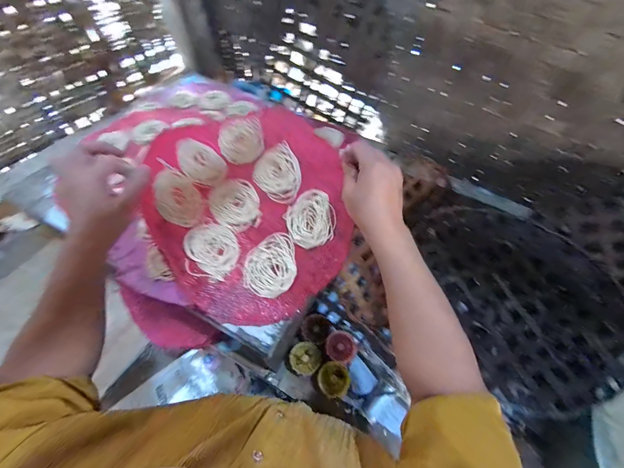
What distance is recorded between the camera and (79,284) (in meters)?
0.304

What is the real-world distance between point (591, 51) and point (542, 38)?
0.268ft

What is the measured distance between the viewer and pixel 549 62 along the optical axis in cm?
53.1

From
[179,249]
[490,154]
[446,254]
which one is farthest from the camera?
[490,154]

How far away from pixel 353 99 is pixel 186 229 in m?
0.595

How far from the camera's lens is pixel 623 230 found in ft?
1.871

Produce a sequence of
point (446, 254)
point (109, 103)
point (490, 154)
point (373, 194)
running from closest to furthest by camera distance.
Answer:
point (373, 194) → point (446, 254) → point (490, 154) → point (109, 103)

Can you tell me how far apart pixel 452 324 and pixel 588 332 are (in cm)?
36.9

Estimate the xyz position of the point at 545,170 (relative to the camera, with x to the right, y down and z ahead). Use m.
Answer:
(0.573, -0.155, 0.683)

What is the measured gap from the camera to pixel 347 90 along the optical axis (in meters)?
0.762

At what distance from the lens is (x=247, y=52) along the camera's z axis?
93.2 cm

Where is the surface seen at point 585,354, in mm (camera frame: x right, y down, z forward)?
(441, 194, 449)

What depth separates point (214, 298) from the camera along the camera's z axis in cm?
37.4

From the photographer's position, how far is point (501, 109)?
0.634 meters

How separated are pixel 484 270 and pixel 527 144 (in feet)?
1.187

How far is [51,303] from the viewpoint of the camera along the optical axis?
11.43 inches

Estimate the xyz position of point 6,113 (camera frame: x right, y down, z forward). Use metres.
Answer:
(-0.733, -0.290, 0.668)

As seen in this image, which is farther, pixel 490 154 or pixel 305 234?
pixel 490 154

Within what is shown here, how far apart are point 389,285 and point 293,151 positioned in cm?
23.9

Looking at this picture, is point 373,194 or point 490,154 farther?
point 490,154

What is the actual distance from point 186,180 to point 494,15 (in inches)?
24.95

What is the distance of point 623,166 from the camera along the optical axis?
0.598m

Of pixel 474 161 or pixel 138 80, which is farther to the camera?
pixel 138 80
